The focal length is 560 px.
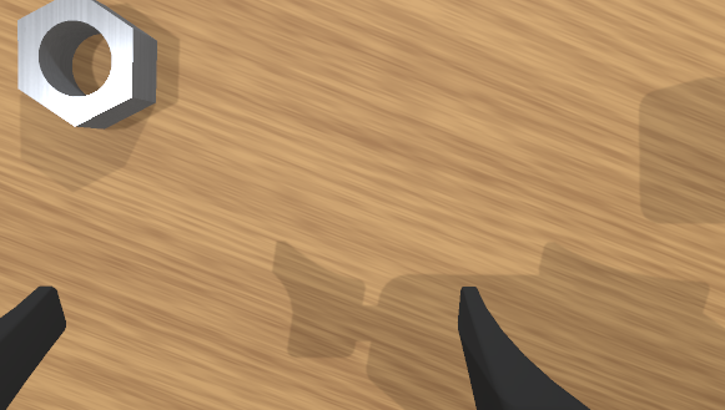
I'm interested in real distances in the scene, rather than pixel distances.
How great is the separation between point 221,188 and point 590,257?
118 millimetres

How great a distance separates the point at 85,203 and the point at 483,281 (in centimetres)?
12.9

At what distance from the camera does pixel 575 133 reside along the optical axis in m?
0.17

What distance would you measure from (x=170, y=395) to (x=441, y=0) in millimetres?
152

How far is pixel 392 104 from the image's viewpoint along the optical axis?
17.3 centimetres

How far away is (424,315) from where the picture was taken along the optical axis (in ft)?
0.59

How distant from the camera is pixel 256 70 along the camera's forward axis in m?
0.17

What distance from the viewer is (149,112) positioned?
0.578 feet

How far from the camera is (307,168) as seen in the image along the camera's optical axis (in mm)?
176

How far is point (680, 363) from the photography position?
177mm

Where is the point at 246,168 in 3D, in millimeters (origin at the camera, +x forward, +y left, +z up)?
(176, 36, 11)

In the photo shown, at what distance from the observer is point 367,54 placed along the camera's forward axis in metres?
0.17

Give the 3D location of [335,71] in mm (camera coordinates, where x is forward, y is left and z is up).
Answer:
(173, 8, 40)

